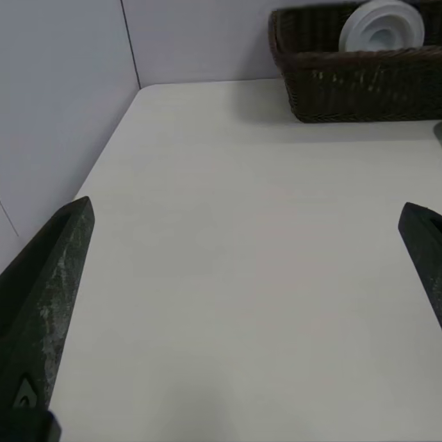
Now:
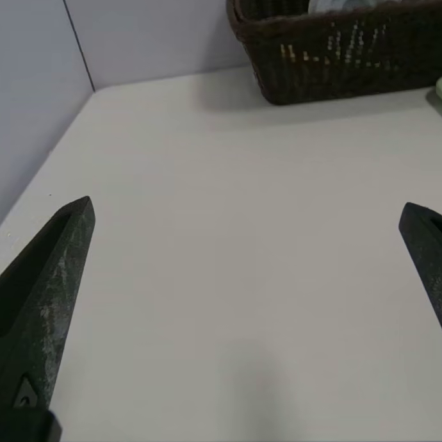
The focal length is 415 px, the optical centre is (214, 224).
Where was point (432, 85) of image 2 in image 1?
[440, 119]
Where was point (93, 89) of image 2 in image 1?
[139, 85]
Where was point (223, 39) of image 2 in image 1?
[260, 52]
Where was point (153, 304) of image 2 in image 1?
[195, 286]
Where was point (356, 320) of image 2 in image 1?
[349, 314]
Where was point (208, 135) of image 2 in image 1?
[242, 144]
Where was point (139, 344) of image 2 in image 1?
[185, 315]
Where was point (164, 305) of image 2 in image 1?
[204, 288]
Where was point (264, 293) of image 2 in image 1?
[282, 286]
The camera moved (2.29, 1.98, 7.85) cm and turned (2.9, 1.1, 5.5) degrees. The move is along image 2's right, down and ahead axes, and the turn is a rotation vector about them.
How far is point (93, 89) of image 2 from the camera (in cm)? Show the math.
Same point in image 1: (139, 85)
Lens distortion: small
Corrected for the turn = (139, 85) rotated by (-2.9, -1.1, -5.5) degrees = (120, 116)
Shift in x = 120 - 93 = 27 px
Pixels from centre = 120 - 214 = -94 px
Depth = (focal length * move right - pixels from centre * move ahead) / shift = (415 * 2.29 - (-94) * 7.85) / 27 = (950.35 - (-737.9)) / 27 = 1688.25 / 27 = 62.5 cm
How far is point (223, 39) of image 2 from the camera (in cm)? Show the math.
Same point in image 1: (260, 52)
Lens distortion: small
Corrected for the turn = (260, 52) rotated by (-2.9, -1.1, -5.5) degrees = (236, 73)
Shift in y = 73 - 39 = 34 px
Pixels from centre = 73 - 224 = -151 px
Depth = (focal length * move down - pixels from centre * move ahead) / shift = (415 * 1.98 - (-151) * 7.85) / 34 = (821.7 - (-1185.35)) / 34 = 2007.05 / 34 = 59.0 cm
